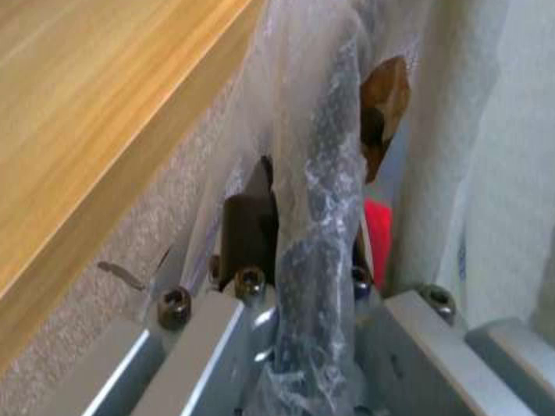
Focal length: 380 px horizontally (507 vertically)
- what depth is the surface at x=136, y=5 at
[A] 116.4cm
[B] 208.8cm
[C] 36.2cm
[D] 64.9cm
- C
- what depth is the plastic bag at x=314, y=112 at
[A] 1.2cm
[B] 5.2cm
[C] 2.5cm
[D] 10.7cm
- D
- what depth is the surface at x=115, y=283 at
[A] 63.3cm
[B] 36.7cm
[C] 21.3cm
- B
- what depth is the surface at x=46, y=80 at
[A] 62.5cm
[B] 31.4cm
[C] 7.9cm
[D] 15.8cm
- B
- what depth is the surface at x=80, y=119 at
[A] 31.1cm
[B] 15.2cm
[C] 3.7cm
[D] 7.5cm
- A
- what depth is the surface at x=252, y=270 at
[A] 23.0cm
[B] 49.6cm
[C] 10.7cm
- C
